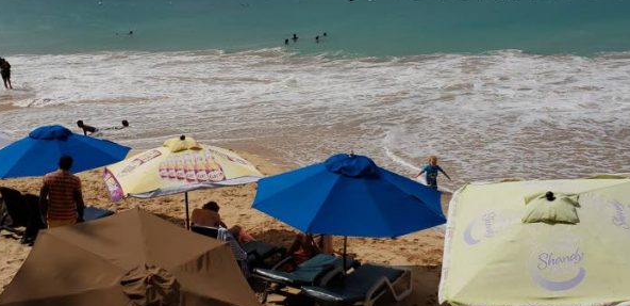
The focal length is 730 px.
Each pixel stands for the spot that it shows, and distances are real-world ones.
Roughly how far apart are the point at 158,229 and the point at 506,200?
3001mm

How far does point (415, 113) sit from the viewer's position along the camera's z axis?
19.3 metres

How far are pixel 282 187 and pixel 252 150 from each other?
813 centimetres

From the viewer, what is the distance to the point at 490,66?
27463 millimetres

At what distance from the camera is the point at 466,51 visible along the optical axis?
3261cm

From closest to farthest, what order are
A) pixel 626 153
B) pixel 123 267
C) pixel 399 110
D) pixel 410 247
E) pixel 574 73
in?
pixel 123 267 < pixel 410 247 < pixel 626 153 < pixel 399 110 < pixel 574 73

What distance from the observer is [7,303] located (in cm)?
496

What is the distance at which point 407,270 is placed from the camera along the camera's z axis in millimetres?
8517

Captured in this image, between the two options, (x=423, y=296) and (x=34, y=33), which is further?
(x=34, y=33)

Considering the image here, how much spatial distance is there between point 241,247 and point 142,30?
45063mm

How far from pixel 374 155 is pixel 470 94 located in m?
7.41

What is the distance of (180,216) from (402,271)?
4502mm

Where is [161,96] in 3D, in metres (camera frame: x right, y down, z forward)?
(-4.91, -1.80, 23.26)

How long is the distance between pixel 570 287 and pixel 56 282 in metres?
3.75

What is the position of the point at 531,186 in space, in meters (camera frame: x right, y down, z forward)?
(1.94, 0.30, 6.68)

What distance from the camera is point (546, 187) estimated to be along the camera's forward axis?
21.7 feet

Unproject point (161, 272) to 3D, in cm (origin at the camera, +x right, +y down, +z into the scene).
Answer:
(-105, 82, 497)

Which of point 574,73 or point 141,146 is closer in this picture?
point 141,146

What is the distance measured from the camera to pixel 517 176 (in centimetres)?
1356

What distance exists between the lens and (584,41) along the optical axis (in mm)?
34193

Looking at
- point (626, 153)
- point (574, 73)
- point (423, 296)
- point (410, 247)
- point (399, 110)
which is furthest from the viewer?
point (574, 73)

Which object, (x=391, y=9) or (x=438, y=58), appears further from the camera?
(x=391, y=9)

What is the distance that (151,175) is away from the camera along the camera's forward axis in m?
8.37
